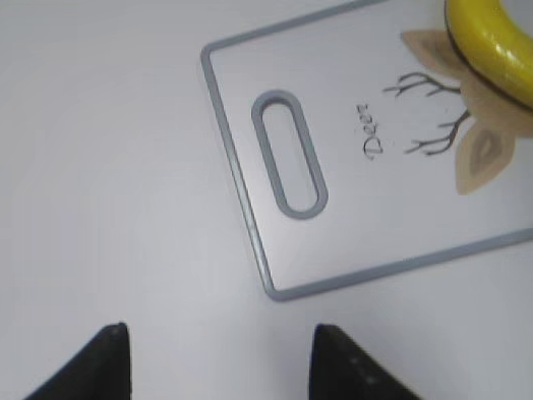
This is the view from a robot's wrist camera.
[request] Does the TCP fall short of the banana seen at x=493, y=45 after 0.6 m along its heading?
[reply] no
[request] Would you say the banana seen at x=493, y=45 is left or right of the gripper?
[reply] right
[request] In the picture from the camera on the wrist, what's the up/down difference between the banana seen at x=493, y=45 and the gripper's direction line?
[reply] up by 0.070 m
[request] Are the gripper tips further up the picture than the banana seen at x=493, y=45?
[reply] no
